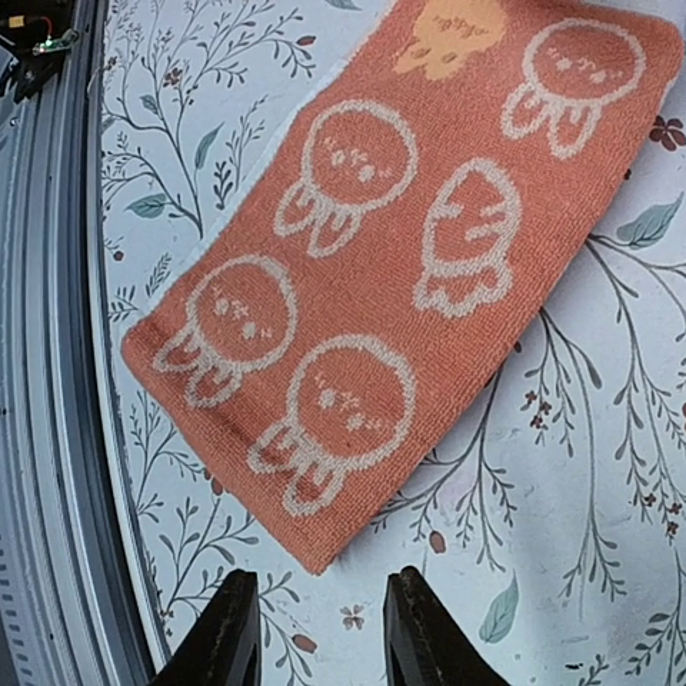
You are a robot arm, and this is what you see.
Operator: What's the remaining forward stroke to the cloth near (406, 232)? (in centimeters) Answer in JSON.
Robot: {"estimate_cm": 10.7}
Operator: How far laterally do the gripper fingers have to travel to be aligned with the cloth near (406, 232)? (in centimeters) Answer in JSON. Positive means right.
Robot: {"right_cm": 3.2}
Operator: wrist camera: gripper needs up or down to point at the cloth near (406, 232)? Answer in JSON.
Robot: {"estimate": "up"}
